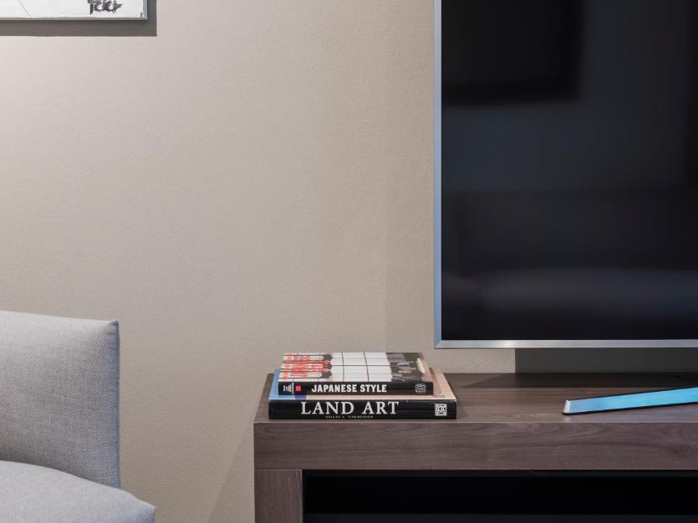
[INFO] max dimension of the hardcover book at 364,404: 1 ft
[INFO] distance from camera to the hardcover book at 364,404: 6 ft
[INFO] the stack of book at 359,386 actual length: 1 ft
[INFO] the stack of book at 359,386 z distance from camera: 6 ft
